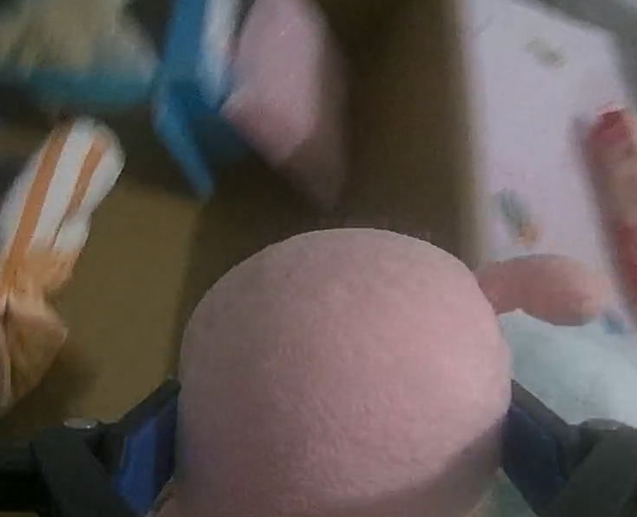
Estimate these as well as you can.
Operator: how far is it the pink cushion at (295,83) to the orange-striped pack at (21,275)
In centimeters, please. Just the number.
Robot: 15.7
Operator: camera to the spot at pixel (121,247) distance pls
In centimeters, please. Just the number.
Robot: 28.3
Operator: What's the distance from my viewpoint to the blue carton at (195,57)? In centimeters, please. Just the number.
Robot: 27.9
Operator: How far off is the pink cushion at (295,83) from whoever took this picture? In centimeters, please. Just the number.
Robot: 30.6
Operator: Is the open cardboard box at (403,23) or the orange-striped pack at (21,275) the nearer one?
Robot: orange-striped pack
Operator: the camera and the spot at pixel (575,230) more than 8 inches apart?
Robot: Yes
